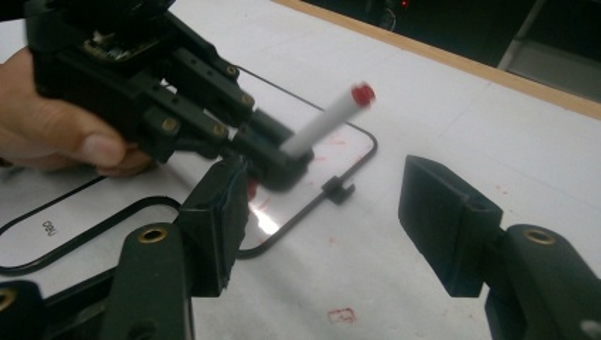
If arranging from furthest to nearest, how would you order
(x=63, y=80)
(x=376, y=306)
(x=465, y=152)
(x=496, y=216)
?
(x=465, y=152) → (x=376, y=306) → (x=63, y=80) → (x=496, y=216)

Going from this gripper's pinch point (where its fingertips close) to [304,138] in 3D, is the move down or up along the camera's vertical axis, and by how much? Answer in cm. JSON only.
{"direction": "up", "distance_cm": 2.2}

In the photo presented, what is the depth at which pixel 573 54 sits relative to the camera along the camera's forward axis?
1249mm

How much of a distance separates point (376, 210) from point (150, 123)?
5.97 inches

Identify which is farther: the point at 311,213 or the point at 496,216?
the point at 311,213

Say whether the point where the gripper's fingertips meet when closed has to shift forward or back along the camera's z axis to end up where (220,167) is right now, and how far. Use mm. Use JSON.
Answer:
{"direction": "back", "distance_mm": 23}

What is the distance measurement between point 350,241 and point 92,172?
0.189 meters

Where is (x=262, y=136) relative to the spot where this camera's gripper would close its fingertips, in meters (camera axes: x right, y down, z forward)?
(-0.028, -0.024, 0.050)

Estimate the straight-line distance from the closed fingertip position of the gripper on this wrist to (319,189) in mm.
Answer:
108

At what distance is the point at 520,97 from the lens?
13.77 inches

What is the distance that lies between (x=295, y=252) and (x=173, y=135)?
99 mm

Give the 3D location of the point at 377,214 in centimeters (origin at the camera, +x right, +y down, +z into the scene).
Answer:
(5.4, 3.1, 21.2)

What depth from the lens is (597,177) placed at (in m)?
0.257

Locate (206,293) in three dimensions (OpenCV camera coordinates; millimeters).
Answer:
(-22, 29, 73)

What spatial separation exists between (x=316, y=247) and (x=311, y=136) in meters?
0.075

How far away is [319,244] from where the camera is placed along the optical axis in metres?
0.192

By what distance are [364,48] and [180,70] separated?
0.316 m

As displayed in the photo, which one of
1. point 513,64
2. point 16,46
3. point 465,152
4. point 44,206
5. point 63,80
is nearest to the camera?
point 63,80

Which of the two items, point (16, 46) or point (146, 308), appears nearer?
point (146, 308)

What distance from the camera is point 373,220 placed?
20.9cm

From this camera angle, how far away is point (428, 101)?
12.90 inches

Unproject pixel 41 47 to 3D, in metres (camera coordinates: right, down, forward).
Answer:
(-0.100, -0.047, 0.118)

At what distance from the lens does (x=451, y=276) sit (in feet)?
0.258

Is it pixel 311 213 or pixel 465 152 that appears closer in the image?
pixel 311 213

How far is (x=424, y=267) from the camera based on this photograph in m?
0.185

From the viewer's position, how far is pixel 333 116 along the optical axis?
0.142 m

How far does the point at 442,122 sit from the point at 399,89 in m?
0.067
